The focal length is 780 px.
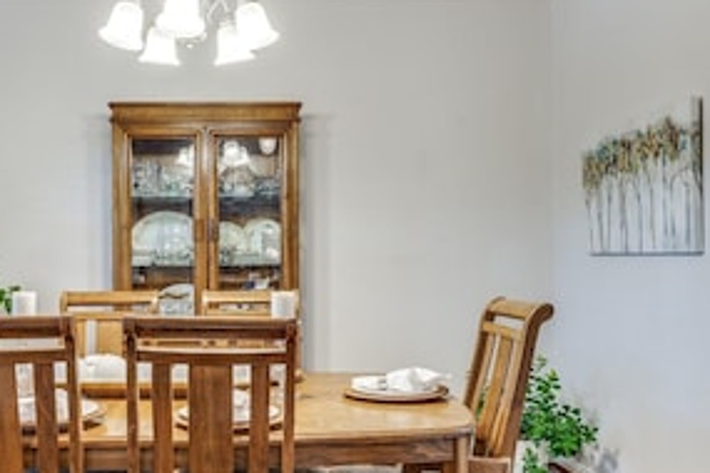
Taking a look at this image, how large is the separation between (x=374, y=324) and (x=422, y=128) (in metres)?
1.12

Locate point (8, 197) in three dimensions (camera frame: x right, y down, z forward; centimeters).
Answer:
(-189, -21, 405)

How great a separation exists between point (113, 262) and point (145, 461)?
2.21 meters

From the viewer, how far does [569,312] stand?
4301mm

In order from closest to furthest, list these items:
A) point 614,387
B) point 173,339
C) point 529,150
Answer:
point 173,339 → point 614,387 → point 529,150

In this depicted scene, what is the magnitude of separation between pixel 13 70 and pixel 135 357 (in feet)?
9.97

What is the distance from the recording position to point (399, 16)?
4.41 meters

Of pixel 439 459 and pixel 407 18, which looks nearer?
pixel 439 459

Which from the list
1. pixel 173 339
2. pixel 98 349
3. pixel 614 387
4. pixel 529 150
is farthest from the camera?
pixel 529 150

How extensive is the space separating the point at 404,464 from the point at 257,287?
85.1 inches

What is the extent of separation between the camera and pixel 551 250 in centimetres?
451

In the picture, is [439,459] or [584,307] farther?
[584,307]

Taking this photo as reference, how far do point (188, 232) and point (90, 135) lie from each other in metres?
0.81

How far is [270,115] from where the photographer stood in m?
3.91

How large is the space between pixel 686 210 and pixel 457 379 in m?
1.72

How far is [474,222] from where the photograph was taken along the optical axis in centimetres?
446

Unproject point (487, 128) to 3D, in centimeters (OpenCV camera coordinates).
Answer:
(70, -59, 448)

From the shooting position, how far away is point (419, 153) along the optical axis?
442cm

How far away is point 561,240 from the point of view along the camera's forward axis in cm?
441

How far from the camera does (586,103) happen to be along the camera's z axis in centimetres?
410

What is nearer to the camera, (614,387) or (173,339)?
(173,339)

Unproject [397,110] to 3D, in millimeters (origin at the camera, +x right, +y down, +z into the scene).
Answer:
(213, -688, 4401)

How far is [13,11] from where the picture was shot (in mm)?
4073
